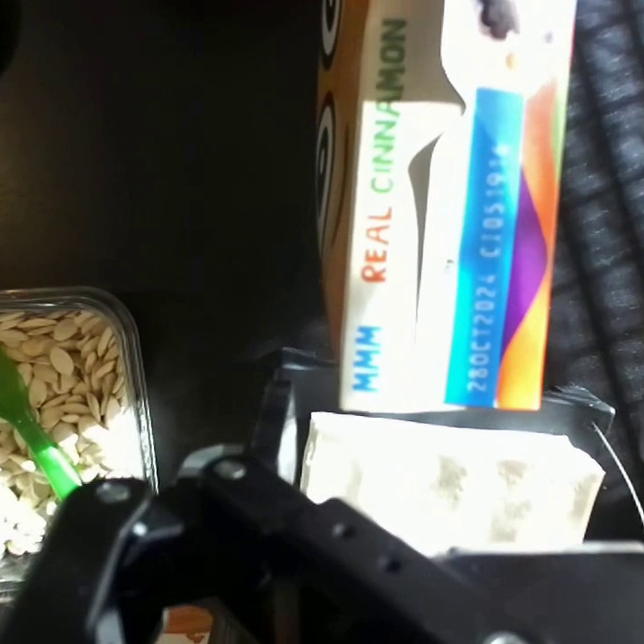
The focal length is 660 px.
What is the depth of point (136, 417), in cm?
38.4
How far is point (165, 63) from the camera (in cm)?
40.3
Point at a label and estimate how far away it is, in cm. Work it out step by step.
Location: (495, 155)
Edges: (470, 405), (503, 91)
Apparent size = √((503 - 470)² + (405 - 91)²) = 316 px
True size ≈ 7.2 cm
Distance = focal length × true size / apparent size = 660 × 7.2 / 316 = 15.0 cm
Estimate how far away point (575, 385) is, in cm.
45.0
